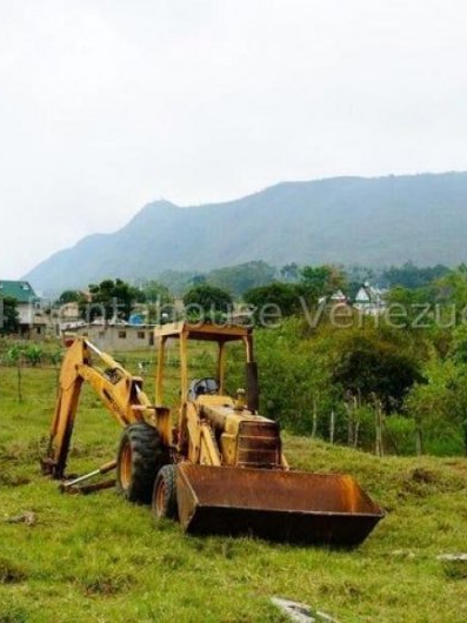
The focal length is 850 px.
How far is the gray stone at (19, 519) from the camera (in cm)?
959.0
